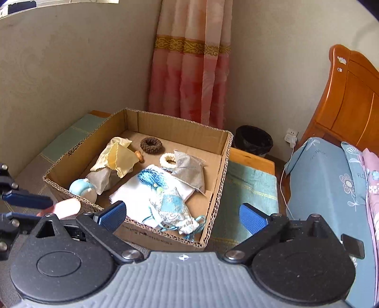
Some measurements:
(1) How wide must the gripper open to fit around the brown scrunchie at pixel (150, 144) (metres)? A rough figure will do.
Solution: 0.05 metres
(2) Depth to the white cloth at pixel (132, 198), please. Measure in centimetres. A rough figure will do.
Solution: 27 centimetres
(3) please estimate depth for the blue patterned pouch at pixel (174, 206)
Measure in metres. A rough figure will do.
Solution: 0.24 metres
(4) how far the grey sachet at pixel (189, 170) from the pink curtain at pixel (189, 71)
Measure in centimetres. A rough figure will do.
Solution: 58 centimetres
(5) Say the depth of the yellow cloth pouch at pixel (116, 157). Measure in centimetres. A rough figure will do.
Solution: 26 centimetres
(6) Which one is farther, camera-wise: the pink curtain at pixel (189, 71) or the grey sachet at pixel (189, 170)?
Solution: the pink curtain
